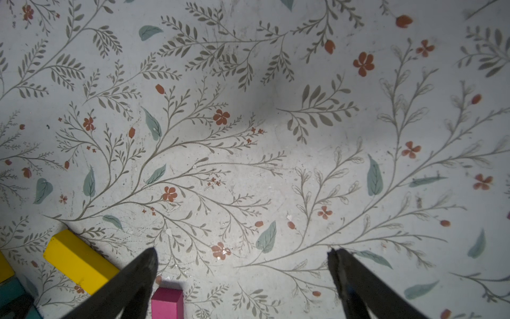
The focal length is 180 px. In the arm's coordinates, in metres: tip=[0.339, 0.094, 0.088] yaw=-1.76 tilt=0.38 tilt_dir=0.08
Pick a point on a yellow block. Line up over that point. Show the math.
Yellow block: pixel (68, 254)
Going straight down, the gripper lands at: (257, 204)
Offset right in the image: about -0.195 m
Offset up in the image: about -0.055 m
Image right, in the arm's axes = (cos(yaw), sin(yaw)) = (cos(-1.76), sin(-1.76)) = (-0.188, -0.982)
Image up, in the arm's axes = (-sin(yaw), cos(yaw)) = (0.982, -0.188)
Move = offset right * image right + offset up * image up = -0.195 * (-0.188, -0.982) + (-0.055) * (0.982, -0.188) = (-0.017, 0.202) m
New position = tip + move = (0.339, 0.094) + (-0.017, 0.202) = (0.322, 0.296) m
Distance to move = sqrt((-0.017)^2 + 0.202^2) = 0.203 m
Lined up before the move (within 0.02 m)? 0.203 >= 0.02, so no
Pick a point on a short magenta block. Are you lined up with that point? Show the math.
Short magenta block: pixel (167, 300)
Going straight down, the gripper lands at: (257, 204)
Offset right in the image: about -0.090 m
Offset up in the image: about -0.096 m
Image right, in the arm's axes = (cos(yaw), sin(yaw)) = (cos(-1.76), sin(-1.76)) = (-0.188, -0.982)
Image up, in the arm's axes = (-sin(yaw), cos(yaw)) = (0.982, -0.188)
Move = offset right * image right + offset up * image up = -0.090 * (-0.188, -0.982) + (-0.096) * (0.982, -0.188) = (-0.077, 0.106) m
New position = tip + move = (0.339, 0.094) + (-0.077, 0.106) = (0.262, 0.200) m
Distance to move = sqrt((-0.077)^2 + 0.106^2) = 0.131 m
Lined up (within 0.02 m)? 0.131 >= 0.02, so no
